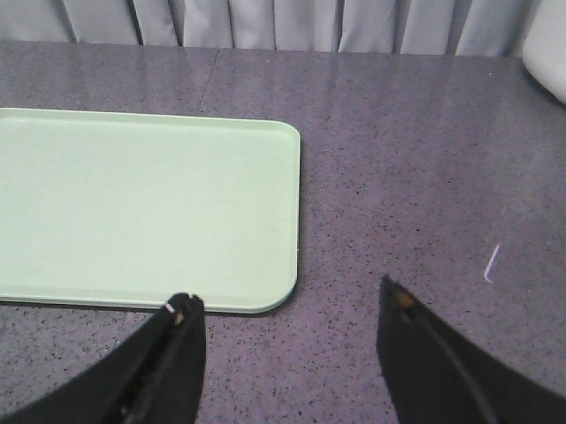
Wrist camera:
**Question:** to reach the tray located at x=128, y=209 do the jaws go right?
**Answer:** No

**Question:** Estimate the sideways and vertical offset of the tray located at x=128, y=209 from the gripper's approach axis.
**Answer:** Left 5.6 in and down 3.0 in

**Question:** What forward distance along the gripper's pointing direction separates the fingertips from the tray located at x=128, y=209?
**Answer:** ~10.6 in

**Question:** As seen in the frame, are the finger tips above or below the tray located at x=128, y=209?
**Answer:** Below

